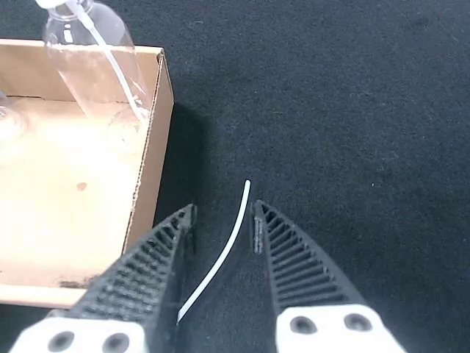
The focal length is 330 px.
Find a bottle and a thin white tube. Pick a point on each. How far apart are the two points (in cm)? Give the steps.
Bottle: at (89, 44), depth ≈ 15.5 cm
Thin white tube: at (217, 265), depth ≈ 19.7 cm
Gap in the image plane ≈ 12.7 cm
Depth gap = 19.7 - 15.5 = 4.2 cm
Total distance = √(gap in the image plane² + depth gap²) = √(12.7² + 4.2²) = 13.4 cm
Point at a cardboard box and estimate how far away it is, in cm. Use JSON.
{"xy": [78, 196], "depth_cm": 21.9}
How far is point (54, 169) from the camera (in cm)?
22.9
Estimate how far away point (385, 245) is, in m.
0.199
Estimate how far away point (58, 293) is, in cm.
14.9
